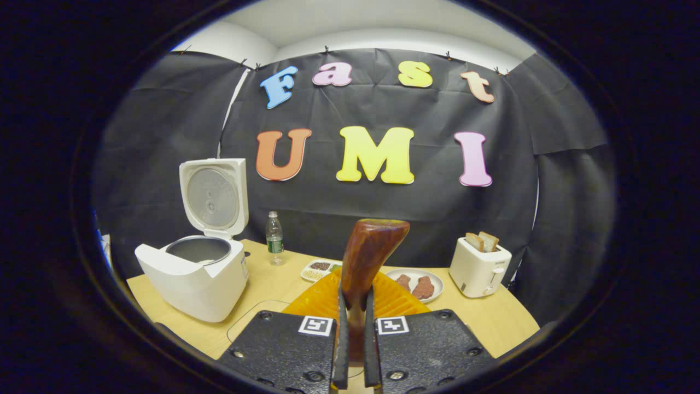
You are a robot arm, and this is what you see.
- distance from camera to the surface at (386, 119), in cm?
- I'd estimate 81.9 centimeters.
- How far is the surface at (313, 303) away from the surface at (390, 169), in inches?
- It comes to 31.5 inches.
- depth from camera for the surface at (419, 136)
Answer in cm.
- It's 78.8 centimeters away.
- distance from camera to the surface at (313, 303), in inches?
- Somewhere near 3.4 inches.
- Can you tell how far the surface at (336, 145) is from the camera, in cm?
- I'd say 85.8 centimeters.
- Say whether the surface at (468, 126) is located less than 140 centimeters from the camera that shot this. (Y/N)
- Y
